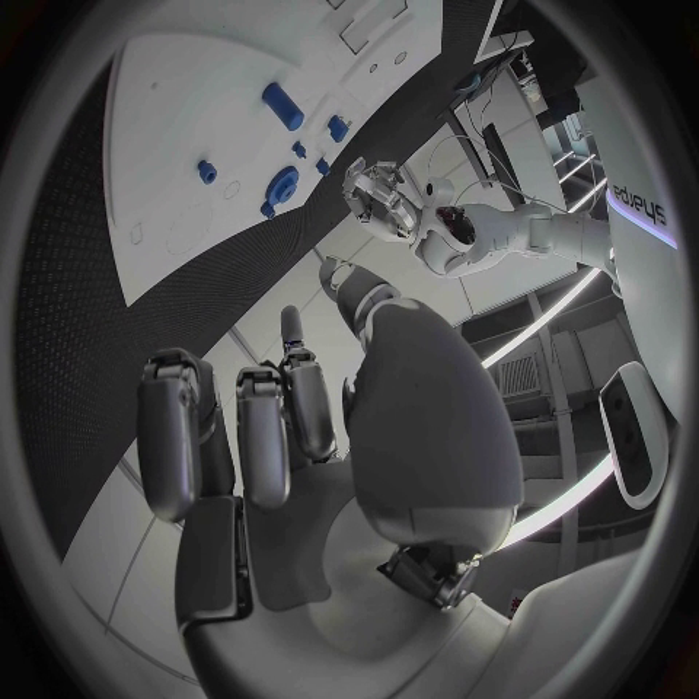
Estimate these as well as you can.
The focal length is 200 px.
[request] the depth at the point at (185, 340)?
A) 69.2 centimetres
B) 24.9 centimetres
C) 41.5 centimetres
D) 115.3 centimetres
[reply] C
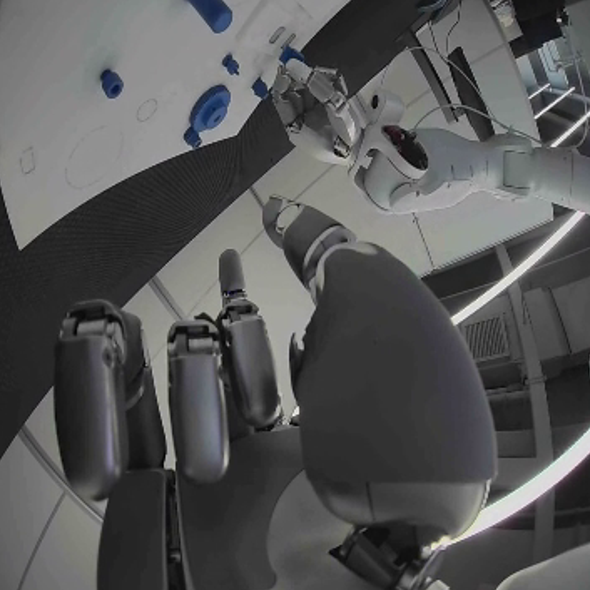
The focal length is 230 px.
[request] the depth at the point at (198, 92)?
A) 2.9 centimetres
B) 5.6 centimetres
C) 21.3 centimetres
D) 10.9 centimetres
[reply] C
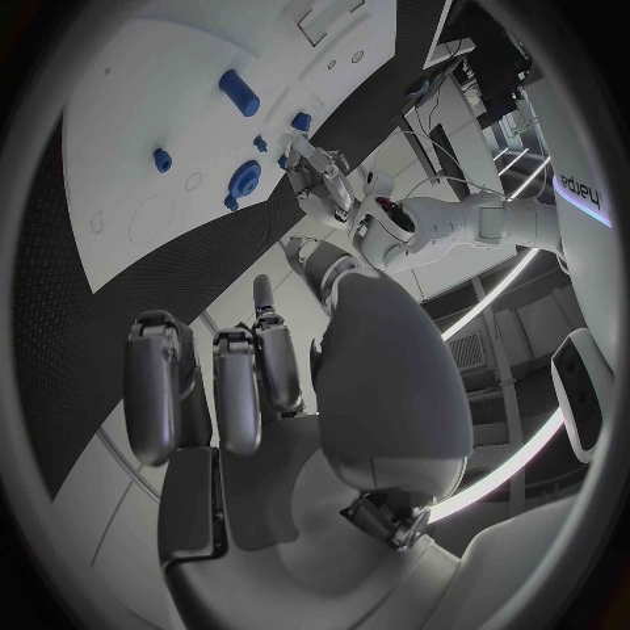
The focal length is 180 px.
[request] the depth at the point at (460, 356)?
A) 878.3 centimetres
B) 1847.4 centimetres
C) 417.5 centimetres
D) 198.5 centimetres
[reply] D
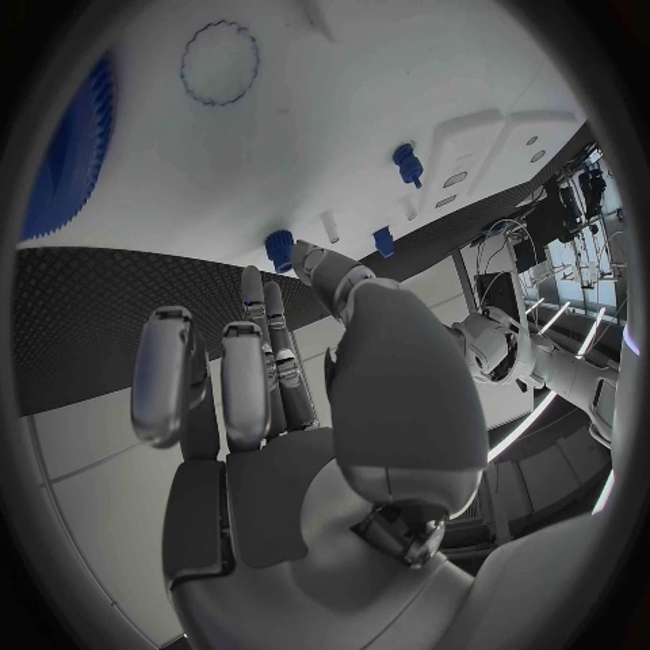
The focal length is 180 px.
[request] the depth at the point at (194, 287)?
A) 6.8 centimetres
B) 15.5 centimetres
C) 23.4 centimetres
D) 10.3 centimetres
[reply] B
